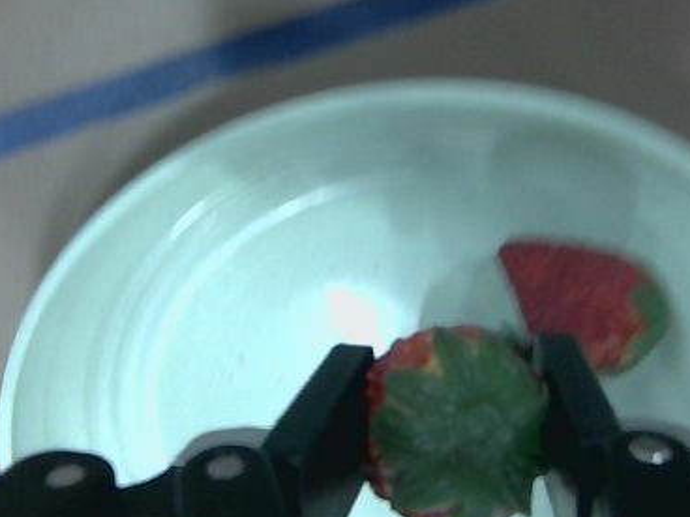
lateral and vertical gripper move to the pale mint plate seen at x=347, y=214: 2 cm to the left, 2 cm up
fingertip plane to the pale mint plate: 5 cm
